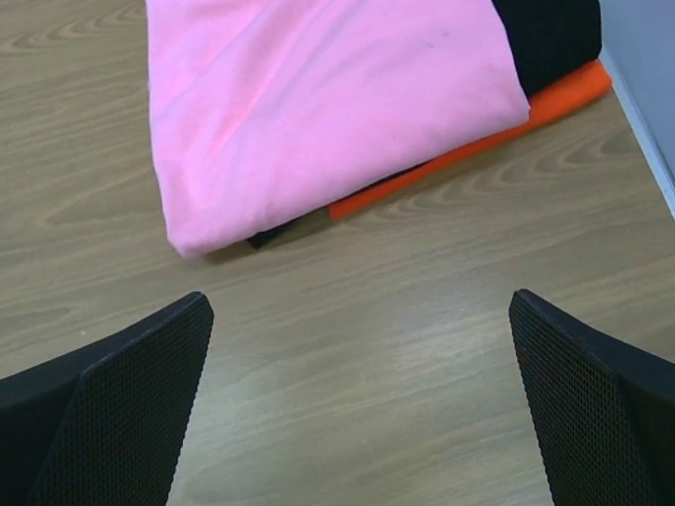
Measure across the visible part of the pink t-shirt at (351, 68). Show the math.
Real size ≈ 24.3 cm
Endpoints: (152, 131), (500, 22)
Apparent size = sqrt((500 - 152)^2 + (131 - 22)^2) = 365 px
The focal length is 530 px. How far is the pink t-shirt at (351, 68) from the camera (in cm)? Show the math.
Distance = focal length * real size / apparent size = 530 * 24.3 / 365 = 35.3 cm
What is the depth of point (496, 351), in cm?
34.6
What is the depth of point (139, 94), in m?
0.419
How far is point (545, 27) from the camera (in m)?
0.368
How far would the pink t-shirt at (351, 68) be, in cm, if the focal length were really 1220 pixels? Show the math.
Distance = focal length * real size / apparent size = 1220 * 24.3 / 365 = 81.2 cm
